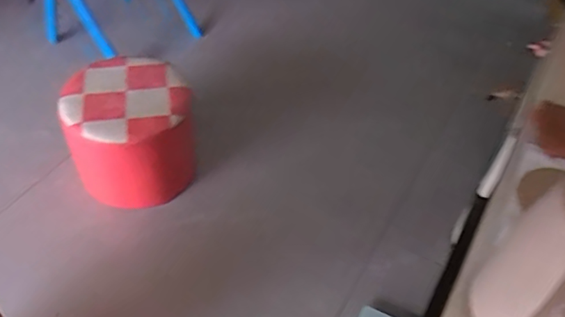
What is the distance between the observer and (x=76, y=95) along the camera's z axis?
111.8cm

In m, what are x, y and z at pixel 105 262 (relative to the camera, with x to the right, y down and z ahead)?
(-0.399, 0.235, 1.142)

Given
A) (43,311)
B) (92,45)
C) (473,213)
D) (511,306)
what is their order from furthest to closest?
(92,45) > (473,213) > (43,311) > (511,306)

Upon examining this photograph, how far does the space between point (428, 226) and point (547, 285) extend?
2.361 feet

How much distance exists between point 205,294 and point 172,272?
0.094m

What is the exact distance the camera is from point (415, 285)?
110.9 cm

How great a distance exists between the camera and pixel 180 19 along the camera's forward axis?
1.669m

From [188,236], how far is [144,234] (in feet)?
0.342

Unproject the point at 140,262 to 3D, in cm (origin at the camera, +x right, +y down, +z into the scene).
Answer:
(-32.8, 23.9, 116.6)

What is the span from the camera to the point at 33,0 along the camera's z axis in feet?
4.969

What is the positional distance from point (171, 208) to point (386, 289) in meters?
0.549

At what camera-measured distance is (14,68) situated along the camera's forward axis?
157.6 cm

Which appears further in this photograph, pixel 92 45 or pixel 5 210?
pixel 92 45

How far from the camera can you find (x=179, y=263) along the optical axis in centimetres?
117.4

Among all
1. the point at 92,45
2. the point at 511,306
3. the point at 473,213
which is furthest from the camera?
the point at 92,45

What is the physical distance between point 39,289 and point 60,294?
4.3 centimetres

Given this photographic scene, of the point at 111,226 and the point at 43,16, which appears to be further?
the point at 43,16

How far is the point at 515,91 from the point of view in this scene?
142.5 centimetres

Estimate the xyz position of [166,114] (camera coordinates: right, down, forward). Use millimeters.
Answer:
(-253, -97, 1107)

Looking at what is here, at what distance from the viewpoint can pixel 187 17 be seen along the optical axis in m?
1.663

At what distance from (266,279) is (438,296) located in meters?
0.379

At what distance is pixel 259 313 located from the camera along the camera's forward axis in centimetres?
110.2

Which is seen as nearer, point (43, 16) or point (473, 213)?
point (473, 213)
